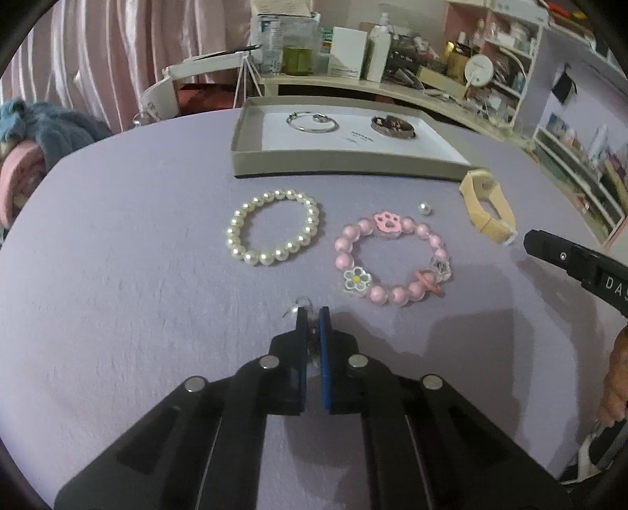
- Depth reading at the loose pearl bead at x=424, y=208?
- about 191 mm
- Depth reading at the purple desk at x=118, y=275?
- about 134 mm
- Depth reading at pixel x=174, y=129?
- about 282 mm
